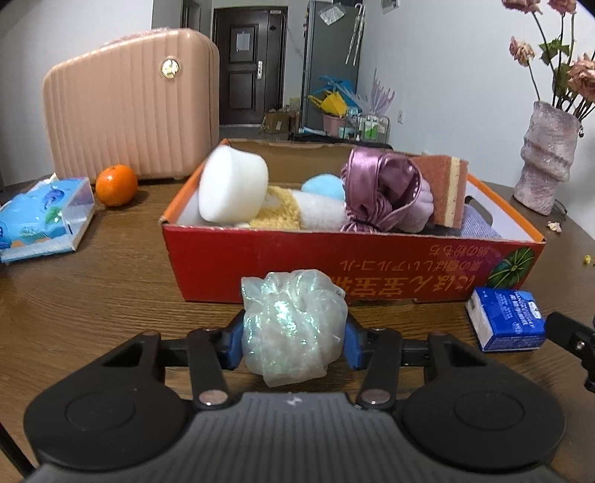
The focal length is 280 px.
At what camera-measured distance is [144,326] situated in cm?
17.8

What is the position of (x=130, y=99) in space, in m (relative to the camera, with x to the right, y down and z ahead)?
(-0.232, -0.208, 0.297)

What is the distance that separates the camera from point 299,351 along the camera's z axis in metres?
0.111

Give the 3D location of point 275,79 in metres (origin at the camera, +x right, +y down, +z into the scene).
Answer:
(-0.333, -2.678, 3.807)

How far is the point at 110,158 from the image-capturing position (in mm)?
342

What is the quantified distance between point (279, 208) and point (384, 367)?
164 mm

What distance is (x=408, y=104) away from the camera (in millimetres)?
1444

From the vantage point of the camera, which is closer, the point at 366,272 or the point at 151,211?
the point at 366,272

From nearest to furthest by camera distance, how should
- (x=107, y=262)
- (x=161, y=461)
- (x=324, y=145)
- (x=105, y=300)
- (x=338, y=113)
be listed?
(x=161, y=461) → (x=105, y=300) → (x=107, y=262) → (x=324, y=145) → (x=338, y=113)

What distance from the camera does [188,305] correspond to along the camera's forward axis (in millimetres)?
199

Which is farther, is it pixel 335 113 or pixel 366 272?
pixel 335 113

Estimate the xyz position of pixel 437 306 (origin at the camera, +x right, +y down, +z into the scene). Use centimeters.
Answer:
(12.0, 4.9, 21.1)

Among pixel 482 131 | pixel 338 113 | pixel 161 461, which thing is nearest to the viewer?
pixel 161 461

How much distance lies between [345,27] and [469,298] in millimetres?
2925

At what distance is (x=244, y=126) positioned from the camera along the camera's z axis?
13.603 ft

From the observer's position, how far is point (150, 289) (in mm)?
209

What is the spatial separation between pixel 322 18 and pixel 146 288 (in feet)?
9.645

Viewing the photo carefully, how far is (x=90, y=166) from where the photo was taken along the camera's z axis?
0.342m

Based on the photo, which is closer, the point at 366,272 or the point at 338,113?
the point at 366,272

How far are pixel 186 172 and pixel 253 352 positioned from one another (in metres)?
0.341

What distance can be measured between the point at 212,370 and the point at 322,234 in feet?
0.356

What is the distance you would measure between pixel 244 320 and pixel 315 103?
274.2cm

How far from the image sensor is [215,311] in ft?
0.646
